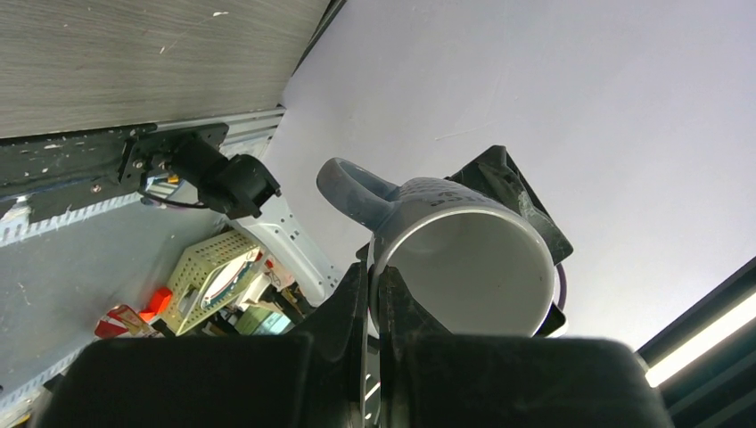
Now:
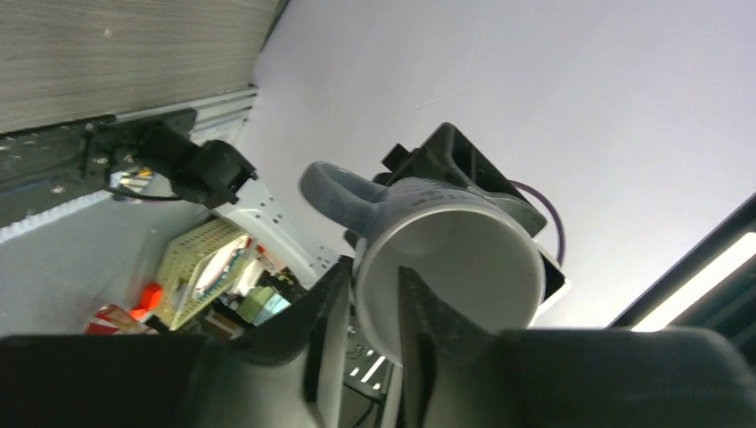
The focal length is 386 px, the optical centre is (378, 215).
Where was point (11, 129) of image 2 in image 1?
[67, 130]
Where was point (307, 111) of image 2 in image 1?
[330, 134]
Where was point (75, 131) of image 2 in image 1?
[120, 136]
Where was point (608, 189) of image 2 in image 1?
[618, 233]
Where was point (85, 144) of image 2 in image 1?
[126, 149]
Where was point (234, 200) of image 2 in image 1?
[258, 213]
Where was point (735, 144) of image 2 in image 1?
[746, 200]
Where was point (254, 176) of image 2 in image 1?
[278, 193]
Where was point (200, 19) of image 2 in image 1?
[243, 42]
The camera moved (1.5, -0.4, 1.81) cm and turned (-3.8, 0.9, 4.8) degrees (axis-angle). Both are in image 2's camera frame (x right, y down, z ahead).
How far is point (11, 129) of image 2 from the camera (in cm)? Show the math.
Same point in image 1: (67, 130)
Lens distortion: small
Corrected for the turn = (67, 130) rotated by (3.8, -0.9, -4.8) degrees = (45, 129)
Disparity in x = 45 - 11 = 34 px
Pixels from centre = 45 - 378 = -333 px
Depth = (focal length · move right - pixels from centre · move ahead) / disparity = (386 · 1.5 - (-333) · 1.81) / 34 = (579 - (-602.73)) / 34 = 1181.73 / 34 = 34.8 cm
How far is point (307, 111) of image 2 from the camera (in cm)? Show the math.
Same point in image 1: (330, 134)
Lens distortion: small
Corrected for the turn = (330, 134) rotated by (3.8, -0.9, -4.8) degrees = (315, 111)
Disparity in x = 315 - 307 = 8 px, too small to triangulate
Depth by eye ≈ 79.6 cm
